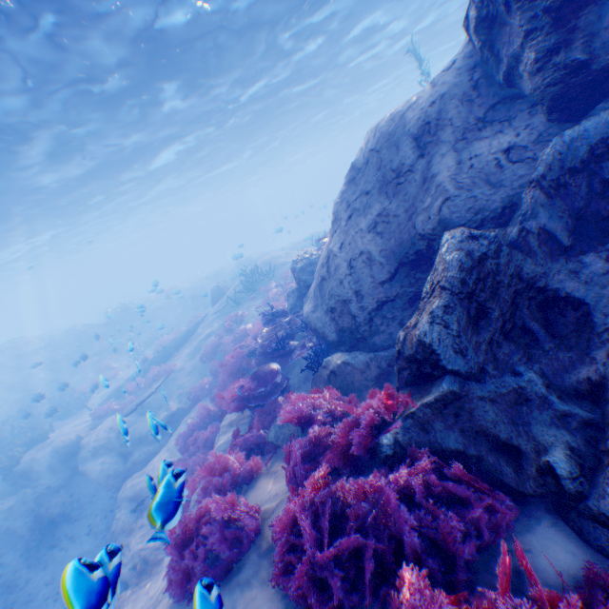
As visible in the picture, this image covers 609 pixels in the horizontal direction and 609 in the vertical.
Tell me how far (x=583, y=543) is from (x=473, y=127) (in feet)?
17.9

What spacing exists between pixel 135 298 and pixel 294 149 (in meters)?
34.6

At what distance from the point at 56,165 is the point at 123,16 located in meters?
10.8

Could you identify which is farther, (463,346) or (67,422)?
(67,422)

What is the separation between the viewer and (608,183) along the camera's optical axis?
351cm

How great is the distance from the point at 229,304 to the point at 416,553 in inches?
651

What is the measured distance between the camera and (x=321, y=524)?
3.11 metres

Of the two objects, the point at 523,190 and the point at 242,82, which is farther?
the point at 242,82

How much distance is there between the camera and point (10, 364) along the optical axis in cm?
2484

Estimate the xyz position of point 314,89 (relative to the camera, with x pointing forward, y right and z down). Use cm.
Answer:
(2377, 78, -1675)

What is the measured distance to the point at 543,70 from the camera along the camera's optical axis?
3.82 m

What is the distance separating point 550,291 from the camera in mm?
3393

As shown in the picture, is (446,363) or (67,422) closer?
(446,363)

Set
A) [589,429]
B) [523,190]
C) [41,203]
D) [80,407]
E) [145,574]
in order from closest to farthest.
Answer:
[589,429]
[523,190]
[145,574]
[80,407]
[41,203]

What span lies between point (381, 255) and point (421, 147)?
6.60 ft

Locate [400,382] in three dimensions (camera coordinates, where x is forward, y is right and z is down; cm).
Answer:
(434, 136, 110)

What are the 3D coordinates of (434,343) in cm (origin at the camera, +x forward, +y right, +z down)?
(351, 150, 44)

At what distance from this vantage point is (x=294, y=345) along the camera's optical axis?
28.9 feet

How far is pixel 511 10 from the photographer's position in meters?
3.83

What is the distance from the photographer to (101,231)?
38594 millimetres

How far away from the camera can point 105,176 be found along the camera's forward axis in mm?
21406

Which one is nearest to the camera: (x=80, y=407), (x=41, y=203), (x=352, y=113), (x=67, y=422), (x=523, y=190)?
(x=523, y=190)

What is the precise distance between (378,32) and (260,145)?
16635 mm
